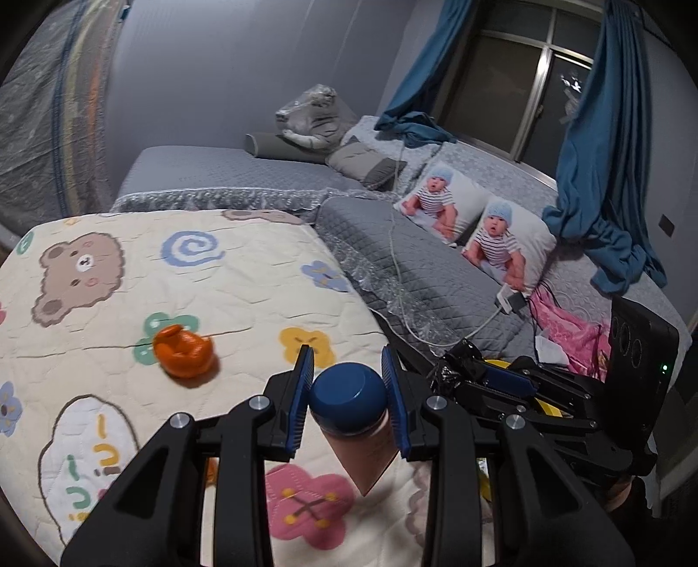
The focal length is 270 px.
Which lies at a shorter distance from the camera: the point at column 520, row 110 or the point at column 557, row 389?
(A) the point at column 557, row 389
(B) the point at column 520, row 110

(A)

What distance is the point at column 424, row 363 from the camera at?
(A) 1.38 metres
(B) 0.61 metres
(C) 0.92 metres

(C)

How far does the camera sit from the point at column 479, row 84?
(A) 1.48 metres
(B) 2.54 metres

(A)

i need the depth for the point at column 203, row 118
(A) 1.39 metres
(B) 2.45 metres
(C) 0.79 metres
(D) 0.45 metres

(A)

how far is it the point at column 424, row 363 to the point at column 479, row 84
(A) 2.08 metres
(B) 4.03 metres
(C) 1.07 metres

(A)

Say how far the point at column 478, row 183 is from the point at column 450, row 398.
(A) 0.73 metres
(B) 5.40 metres
(C) 2.77 metres
(D) 1.42 metres

(D)

For the point at column 450, row 398 and the point at column 478, row 183, whose distance to the camera is larger?
(A) the point at column 450, row 398
(B) the point at column 478, row 183

(B)

